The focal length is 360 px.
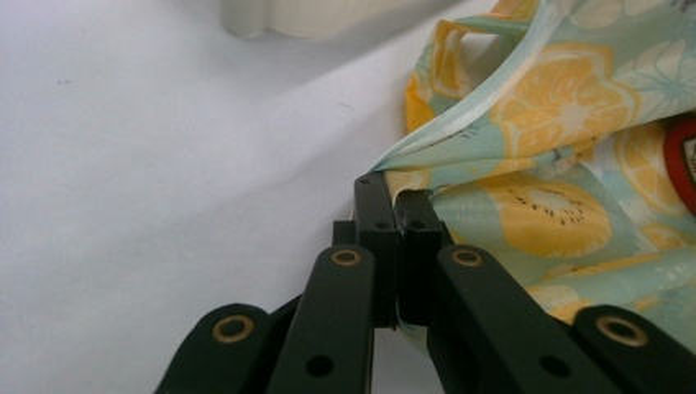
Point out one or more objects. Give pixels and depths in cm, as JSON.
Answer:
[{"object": "cloth", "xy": [567, 222], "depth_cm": 12.2}]

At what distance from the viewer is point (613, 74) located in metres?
0.13

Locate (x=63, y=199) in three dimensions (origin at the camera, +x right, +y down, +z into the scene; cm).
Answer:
(-8.1, 0.1, 10.0)

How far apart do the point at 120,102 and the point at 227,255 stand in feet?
0.19

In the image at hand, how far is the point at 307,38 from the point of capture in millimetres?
131

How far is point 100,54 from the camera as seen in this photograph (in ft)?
0.37

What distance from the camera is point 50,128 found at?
10.3 centimetres

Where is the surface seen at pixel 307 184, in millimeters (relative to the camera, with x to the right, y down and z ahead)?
(-13, -4, 120)

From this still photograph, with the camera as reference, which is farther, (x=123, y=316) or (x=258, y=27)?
(x=258, y=27)

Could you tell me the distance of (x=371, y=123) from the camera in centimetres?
13.2

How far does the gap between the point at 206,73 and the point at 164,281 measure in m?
0.07

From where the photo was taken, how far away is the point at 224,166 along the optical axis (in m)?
0.11

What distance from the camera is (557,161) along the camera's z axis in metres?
0.14

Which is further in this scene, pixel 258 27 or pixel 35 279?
pixel 258 27

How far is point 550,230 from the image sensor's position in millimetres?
110

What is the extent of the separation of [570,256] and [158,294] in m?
0.13

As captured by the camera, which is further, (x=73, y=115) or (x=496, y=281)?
(x=73, y=115)

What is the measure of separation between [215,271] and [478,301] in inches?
3.02
